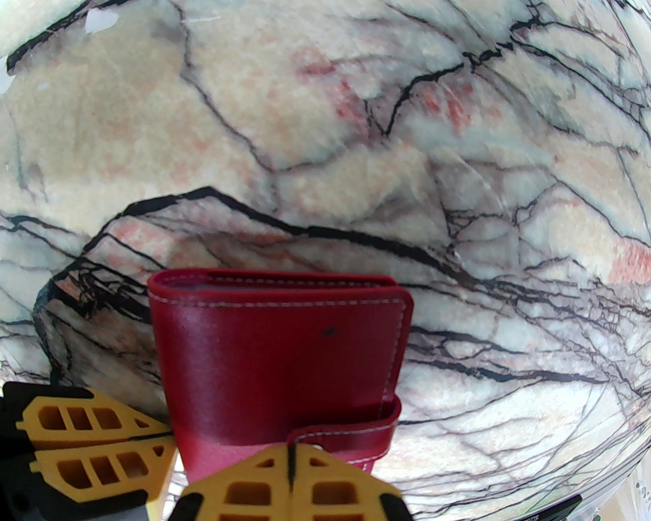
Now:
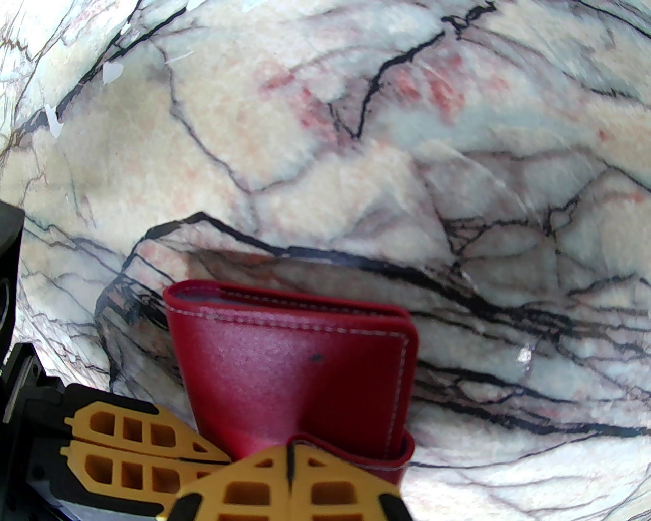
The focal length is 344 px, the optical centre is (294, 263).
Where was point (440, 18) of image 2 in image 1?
[462, 52]
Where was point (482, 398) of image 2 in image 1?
[461, 354]
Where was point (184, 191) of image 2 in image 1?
[188, 162]
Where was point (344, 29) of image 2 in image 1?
[386, 40]
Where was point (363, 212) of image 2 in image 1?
[383, 199]
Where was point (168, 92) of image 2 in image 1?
[180, 53]
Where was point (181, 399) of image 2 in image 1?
[149, 397]
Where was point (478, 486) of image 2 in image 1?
[453, 434]
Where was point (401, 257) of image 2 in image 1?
[410, 239]
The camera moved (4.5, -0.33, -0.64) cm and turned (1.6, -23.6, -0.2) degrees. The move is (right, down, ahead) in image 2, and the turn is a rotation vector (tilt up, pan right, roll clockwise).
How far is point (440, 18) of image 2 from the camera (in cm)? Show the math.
In image 1: (462, 52)
Lens distortion: too large to triangulate
Depth ~ 6.1 cm
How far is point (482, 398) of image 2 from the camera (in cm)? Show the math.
In image 1: (461, 354)
Lens distortion: too large to triangulate
Depth ~ 8.2 cm
